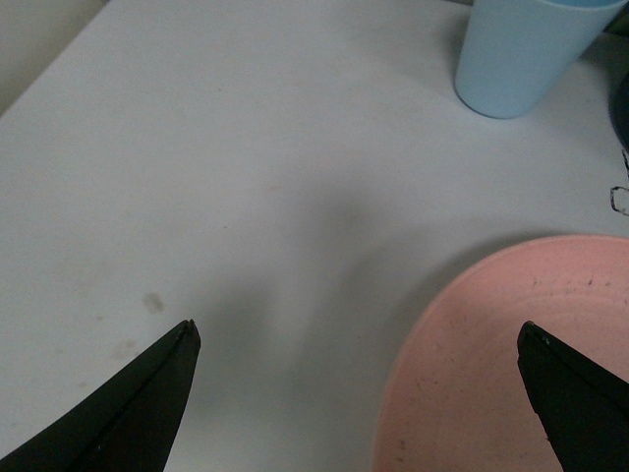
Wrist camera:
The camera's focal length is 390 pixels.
Is the blue cup at pixel x=521, y=44 to the left or right of the gripper in the image?
=> right
Tell me: which way should the gripper move sideways to line up with the pink plate at pixel x=457, y=413, left or right?
=> right
Vertically in the image, from the blue cup at pixel x=521, y=44 to the pink plate at pixel x=457, y=413: up or down?
=> down
